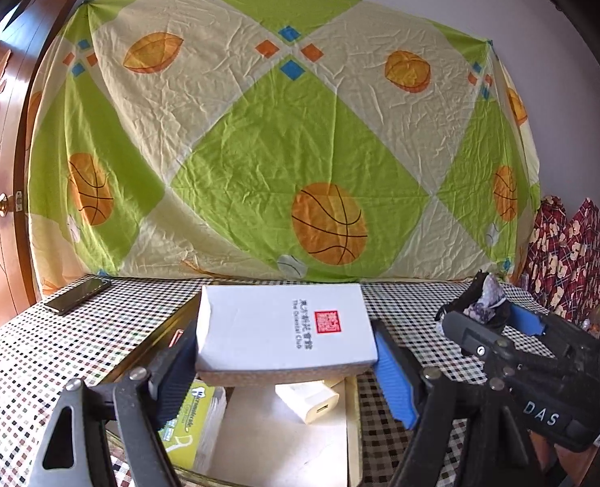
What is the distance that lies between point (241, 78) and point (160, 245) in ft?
1.212

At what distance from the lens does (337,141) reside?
43.8cm

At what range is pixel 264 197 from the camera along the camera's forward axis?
44.2 centimetres

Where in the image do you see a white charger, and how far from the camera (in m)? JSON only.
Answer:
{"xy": [310, 404], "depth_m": 0.169}

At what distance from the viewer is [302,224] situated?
461 millimetres

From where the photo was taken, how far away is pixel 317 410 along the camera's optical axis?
17.2cm

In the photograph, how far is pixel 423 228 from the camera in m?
0.502

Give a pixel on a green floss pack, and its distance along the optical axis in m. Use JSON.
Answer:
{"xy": [189, 423], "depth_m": 0.118}

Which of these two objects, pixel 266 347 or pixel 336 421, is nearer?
pixel 266 347

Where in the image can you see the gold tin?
(354, 418)

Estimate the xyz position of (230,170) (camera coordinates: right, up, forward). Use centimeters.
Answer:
(-12.4, 13.4, 42.0)

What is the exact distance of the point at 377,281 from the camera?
0.528 m

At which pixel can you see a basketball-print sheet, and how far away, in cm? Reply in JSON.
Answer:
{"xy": [283, 143], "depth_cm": 42.4}

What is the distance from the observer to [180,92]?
36.9 cm

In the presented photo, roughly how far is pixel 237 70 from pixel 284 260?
396 millimetres

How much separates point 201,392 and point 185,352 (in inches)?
3.70

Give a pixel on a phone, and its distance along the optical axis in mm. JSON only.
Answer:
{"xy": [78, 295], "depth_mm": 320}

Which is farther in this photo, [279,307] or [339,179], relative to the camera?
[339,179]

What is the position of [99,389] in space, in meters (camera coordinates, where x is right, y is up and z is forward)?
(-0.069, -0.050, 0.052)

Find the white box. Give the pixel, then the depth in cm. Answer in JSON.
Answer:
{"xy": [283, 329], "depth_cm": 9.7}

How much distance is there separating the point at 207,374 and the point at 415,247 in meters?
0.520

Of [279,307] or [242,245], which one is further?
[242,245]

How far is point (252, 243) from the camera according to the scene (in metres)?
0.471
